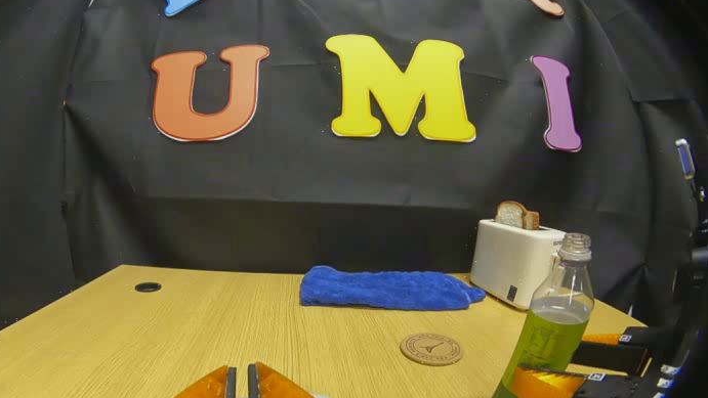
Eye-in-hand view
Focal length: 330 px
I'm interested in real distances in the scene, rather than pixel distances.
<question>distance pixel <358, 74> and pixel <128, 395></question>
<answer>My estimate is 797 millimeters.</answer>
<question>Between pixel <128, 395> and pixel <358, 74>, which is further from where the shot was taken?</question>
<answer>My answer is pixel <358, 74>.</answer>
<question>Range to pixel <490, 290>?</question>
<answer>The depth is 601 millimeters.</answer>
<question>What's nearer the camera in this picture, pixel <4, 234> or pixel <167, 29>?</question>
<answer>Pixel <4, 234> sits closer.</answer>
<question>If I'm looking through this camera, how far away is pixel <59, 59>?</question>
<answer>I'd estimate 590 millimeters.</answer>
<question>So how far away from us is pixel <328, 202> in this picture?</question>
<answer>The depth is 702 millimeters.</answer>
